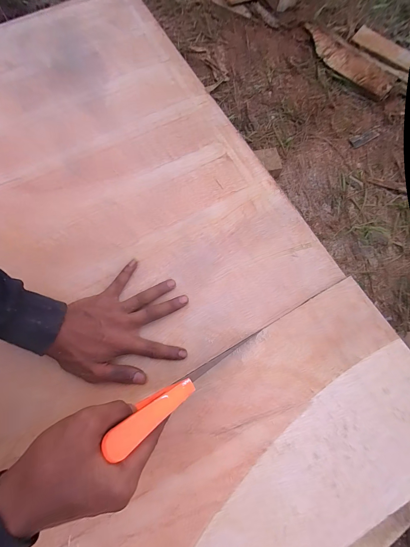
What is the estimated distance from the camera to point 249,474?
331 millimetres

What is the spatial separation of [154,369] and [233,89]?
700mm

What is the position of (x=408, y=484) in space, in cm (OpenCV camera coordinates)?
(23.6, 24.4, 31.8)

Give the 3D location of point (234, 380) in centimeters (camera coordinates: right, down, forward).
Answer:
(3.9, 14.1, 36.3)

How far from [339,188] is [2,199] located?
2.201 feet

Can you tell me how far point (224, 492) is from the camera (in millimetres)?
325

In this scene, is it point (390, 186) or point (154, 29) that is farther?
point (390, 186)

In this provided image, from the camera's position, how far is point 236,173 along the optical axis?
17.80 inches

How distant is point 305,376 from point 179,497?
0.685 feet

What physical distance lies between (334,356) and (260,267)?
156 mm

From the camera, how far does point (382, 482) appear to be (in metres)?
0.32

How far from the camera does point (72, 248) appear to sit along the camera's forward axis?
417 mm

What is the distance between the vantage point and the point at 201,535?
0.32 meters

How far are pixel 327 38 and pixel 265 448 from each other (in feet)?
3.10

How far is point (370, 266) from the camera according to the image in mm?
606

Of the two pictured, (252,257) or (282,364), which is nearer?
(282,364)

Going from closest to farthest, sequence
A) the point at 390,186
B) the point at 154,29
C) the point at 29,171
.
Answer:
the point at 29,171 → the point at 154,29 → the point at 390,186

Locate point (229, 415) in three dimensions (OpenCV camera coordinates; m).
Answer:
(0.031, 0.180, 0.349)

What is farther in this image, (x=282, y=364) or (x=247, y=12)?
(x=247, y=12)

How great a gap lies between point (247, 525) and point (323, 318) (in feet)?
0.86

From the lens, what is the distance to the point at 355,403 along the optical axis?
13.53 inches

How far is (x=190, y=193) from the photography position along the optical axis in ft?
1.45

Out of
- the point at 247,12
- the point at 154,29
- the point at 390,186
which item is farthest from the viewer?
the point at 247,12
